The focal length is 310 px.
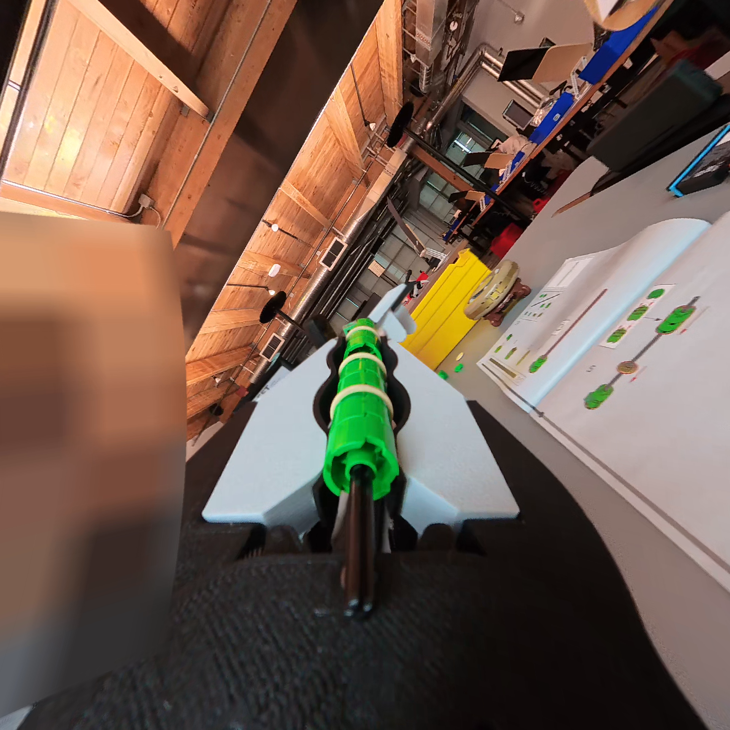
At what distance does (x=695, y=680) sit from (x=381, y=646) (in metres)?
0.122

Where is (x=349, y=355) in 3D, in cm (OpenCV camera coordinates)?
(-0.6, -0.4, 11.9)

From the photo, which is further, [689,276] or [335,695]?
[689,276]

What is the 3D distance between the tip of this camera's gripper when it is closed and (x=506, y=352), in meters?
0.283

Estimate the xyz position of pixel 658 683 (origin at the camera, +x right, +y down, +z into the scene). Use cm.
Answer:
(4.1, 4.5, 4.3)

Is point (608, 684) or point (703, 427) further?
point (703, 427)

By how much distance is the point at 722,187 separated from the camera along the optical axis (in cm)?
22.7

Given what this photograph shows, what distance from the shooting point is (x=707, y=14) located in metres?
1.459

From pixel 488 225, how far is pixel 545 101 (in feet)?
7.722

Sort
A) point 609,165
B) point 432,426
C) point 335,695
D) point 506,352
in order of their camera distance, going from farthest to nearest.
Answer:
point 609,165 > point 506,352 > point 432,426 > point 335,695

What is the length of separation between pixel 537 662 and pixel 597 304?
27.3 centimetres

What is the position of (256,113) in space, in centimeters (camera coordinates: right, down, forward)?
(-95.5, -222.0, 270.4)

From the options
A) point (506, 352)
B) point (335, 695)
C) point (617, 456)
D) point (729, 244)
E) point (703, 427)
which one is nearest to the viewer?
point (335, 695)

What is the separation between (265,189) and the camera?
2.865m

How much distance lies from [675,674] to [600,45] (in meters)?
2.486

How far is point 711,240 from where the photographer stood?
0.194m

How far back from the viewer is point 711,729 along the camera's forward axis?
0.277 ft

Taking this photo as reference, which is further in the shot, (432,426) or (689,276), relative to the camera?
(689,276)

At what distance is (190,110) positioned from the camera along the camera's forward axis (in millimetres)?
2764

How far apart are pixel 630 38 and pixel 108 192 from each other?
3.710m

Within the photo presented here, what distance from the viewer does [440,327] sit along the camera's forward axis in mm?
609

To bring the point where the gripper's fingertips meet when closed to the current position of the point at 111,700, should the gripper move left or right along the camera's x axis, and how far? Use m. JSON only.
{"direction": "left", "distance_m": 0.030}

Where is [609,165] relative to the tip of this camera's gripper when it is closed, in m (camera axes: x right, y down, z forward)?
(0.351, -0.271, 0.284)

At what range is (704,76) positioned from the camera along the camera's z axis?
0.314 meters

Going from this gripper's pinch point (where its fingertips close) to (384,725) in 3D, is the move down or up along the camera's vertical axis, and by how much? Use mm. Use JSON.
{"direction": "down", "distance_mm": 57}

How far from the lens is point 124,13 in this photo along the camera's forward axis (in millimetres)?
2022

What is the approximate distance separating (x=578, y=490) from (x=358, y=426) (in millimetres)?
163
